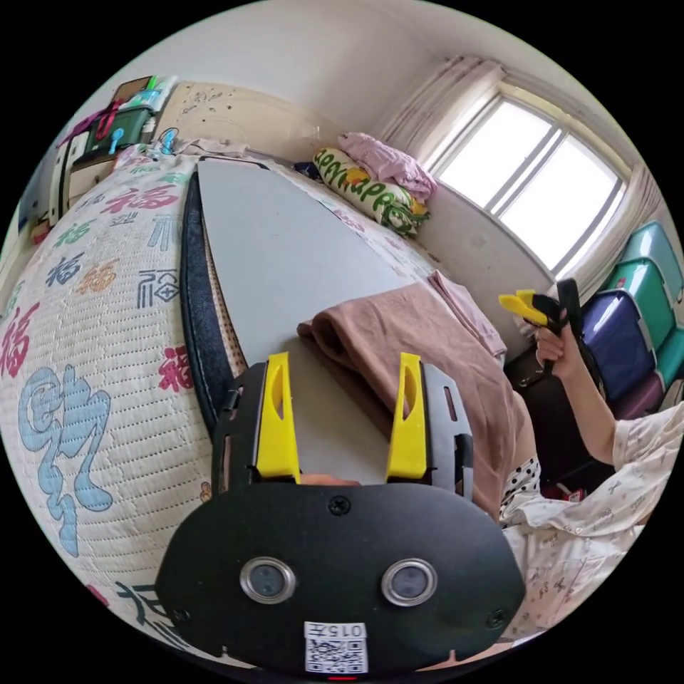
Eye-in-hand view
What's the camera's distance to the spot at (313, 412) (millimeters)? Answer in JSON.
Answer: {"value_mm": 203}
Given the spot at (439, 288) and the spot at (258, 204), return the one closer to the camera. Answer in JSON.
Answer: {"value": "spot at (258, 204)"}
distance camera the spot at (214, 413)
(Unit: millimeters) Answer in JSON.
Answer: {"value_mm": 161}
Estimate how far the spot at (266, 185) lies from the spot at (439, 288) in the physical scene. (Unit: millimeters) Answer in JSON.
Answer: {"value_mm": 906}
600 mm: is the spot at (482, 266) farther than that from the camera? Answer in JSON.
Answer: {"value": true}
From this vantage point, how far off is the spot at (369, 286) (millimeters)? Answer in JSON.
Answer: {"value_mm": 452}
